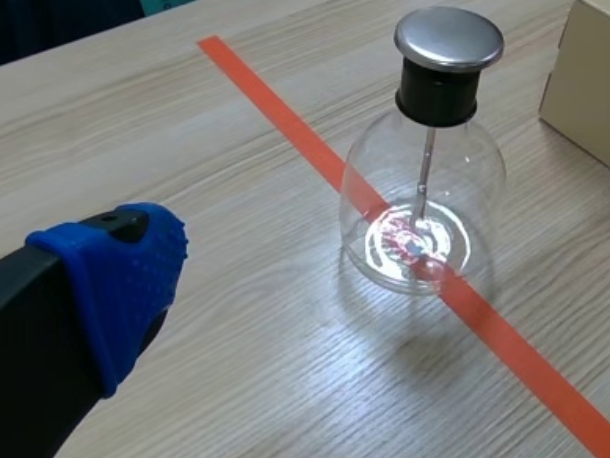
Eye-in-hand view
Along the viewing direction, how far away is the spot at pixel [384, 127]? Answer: 31.7 cm.
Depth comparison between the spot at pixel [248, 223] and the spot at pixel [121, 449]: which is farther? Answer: The spot at pixel [248, 223].
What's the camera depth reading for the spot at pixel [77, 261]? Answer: 8.7 cm.
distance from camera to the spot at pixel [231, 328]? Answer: 35.4 cm.
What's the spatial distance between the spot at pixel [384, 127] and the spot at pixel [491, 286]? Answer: 12.0 cm.
